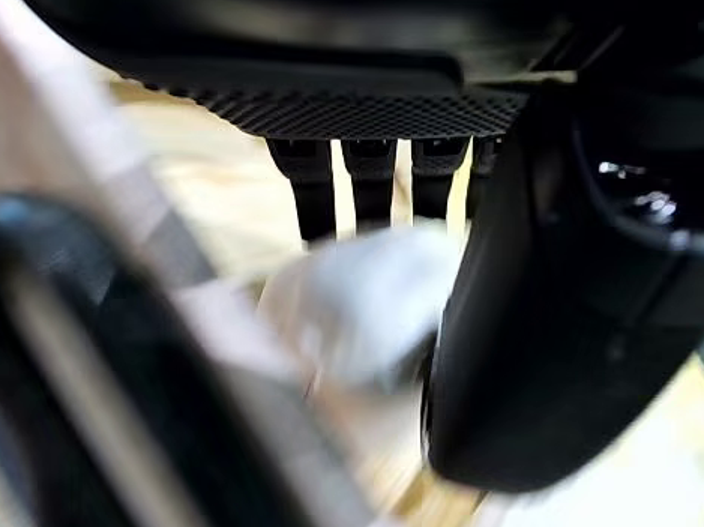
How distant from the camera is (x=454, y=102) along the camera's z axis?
0.064 m

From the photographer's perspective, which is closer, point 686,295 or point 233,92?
point 686,295

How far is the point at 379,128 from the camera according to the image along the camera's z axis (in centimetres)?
8.0

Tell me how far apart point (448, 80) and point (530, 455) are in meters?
0.059

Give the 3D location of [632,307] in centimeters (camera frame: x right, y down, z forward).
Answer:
(3.1, 0.5, 4.8)

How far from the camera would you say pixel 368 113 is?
0.072 metres

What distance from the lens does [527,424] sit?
2.63 inches

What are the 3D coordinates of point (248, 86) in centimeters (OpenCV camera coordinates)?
(-1.4, -2.4, 6.3)

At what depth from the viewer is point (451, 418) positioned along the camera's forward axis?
0.254 ft

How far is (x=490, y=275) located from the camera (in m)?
0.061

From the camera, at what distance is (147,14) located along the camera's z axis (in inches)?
2.01

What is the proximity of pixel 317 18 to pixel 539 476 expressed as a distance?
0.251ft

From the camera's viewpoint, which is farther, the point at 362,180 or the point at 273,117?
the point at 362,180

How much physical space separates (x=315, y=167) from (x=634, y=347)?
9.7 centimetres

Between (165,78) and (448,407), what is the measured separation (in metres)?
0.065

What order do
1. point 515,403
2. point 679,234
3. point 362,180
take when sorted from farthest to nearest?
point 362,180
point 515,403
point 679,234

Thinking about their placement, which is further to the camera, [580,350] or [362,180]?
[362,180]

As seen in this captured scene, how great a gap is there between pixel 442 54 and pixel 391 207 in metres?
0.089

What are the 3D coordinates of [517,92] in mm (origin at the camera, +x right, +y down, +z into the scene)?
(22, -23, 59)

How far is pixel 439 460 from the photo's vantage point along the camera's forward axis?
0.085 m

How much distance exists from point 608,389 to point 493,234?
0.025 metres

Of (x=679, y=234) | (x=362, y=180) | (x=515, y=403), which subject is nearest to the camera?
(x=679, y=234)

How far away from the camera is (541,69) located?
5.3cm
